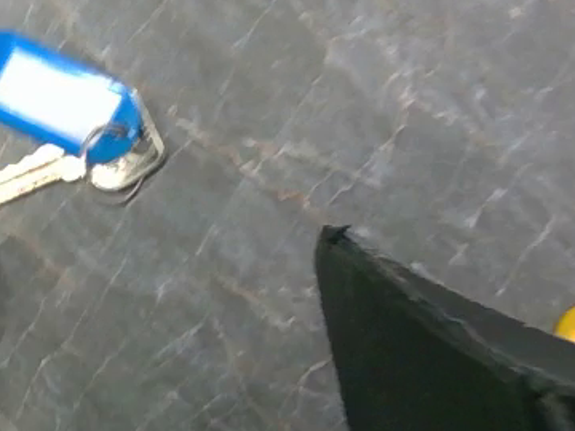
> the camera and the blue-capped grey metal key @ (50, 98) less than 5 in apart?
No
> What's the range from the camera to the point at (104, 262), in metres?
Estimated at 0.162 m.
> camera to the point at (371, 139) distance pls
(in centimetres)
I'd estimate 18.2 cm.
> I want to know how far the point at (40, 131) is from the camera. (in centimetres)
I'd estimate 15.9 cm.
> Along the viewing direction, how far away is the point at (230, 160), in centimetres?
About 17.2 cm.
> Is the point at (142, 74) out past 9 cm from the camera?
Yes
